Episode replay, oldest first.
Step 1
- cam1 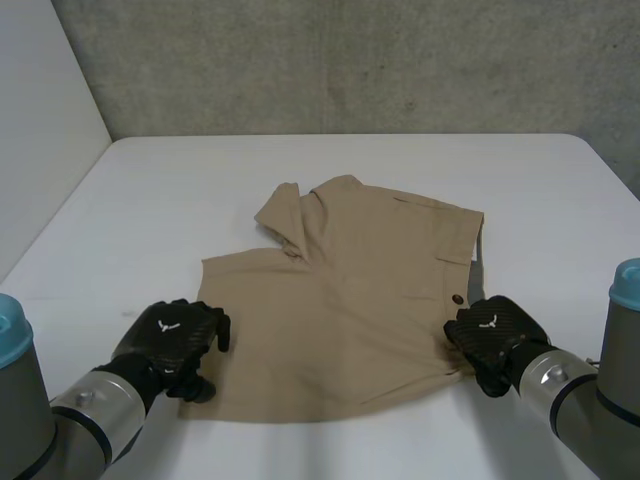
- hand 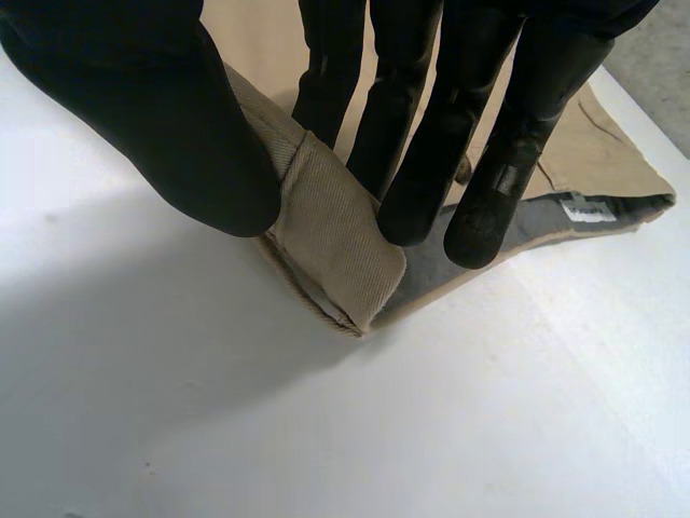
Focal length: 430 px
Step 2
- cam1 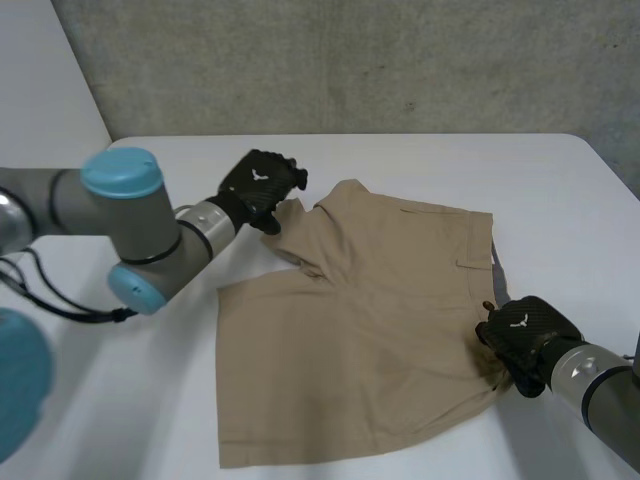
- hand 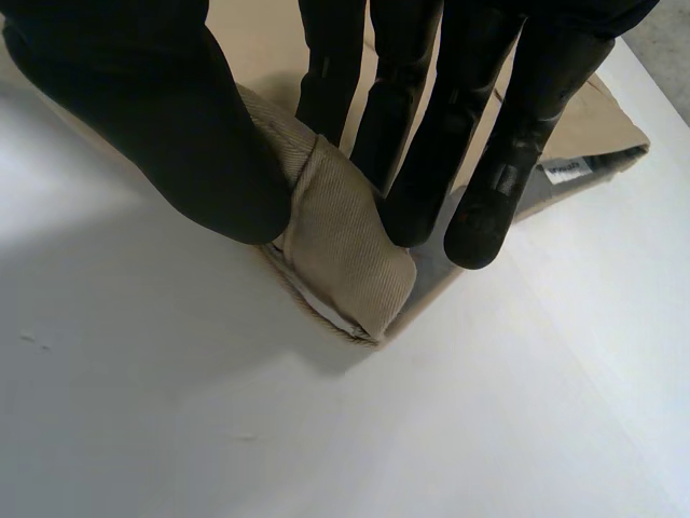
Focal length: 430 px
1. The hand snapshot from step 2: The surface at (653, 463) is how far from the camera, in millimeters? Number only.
223
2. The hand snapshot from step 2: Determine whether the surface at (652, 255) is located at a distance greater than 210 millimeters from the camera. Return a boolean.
True
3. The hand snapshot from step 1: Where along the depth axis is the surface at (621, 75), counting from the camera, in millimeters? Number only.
601
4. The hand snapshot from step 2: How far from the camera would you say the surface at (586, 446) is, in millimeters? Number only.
200
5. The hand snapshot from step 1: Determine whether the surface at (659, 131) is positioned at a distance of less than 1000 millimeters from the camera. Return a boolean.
True
